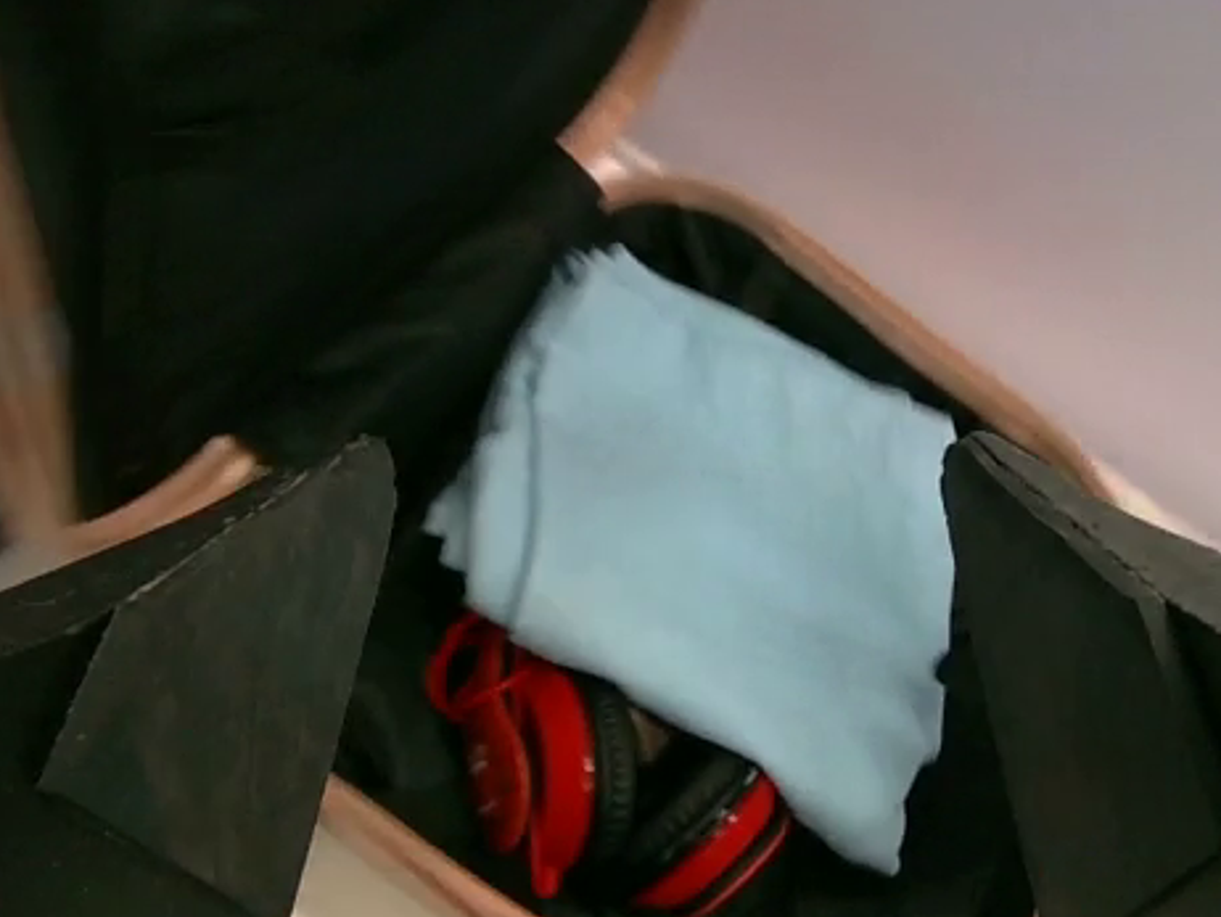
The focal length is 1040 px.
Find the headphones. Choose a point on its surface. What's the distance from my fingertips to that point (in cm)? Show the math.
Where the fingertips would meet: at (667, 455), depth ≈ 14.9 cm
Headphones: at (685, 828), depth ≈ 43.6 cm
Ahead = object depth - fingertip depth = 43.6 - 14.9 = 28.7 cm
Right of the fingertips ≈ -0.3 cm
Down from the fingertips ≈ 19.0 cm
Distance = √(ahead² + right² + down²) = √(28.7² + (-0.3)² + 19.0²) = 34.4 cm
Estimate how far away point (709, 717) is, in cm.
44.7
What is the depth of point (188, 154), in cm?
27.2
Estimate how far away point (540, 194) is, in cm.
55.5
